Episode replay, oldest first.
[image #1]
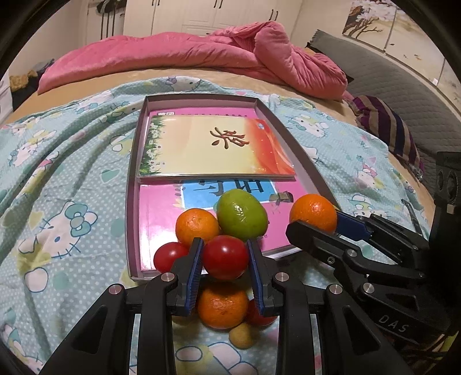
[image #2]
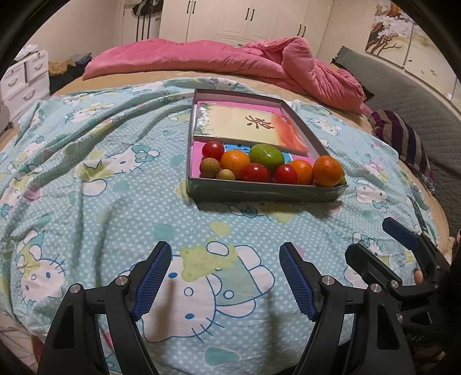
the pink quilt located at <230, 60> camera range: 0.583 m
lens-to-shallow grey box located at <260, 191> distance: 0.197 m
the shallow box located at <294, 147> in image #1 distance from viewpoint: 0.253 m
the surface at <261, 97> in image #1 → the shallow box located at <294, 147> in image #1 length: 0.238 m
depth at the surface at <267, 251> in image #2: 0.170 m
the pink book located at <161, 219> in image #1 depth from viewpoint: 0.166 m
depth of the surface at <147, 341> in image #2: 0.100 m
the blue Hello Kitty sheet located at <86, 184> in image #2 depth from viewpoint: 0.159 m
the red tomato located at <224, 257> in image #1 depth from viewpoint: 0.099 m
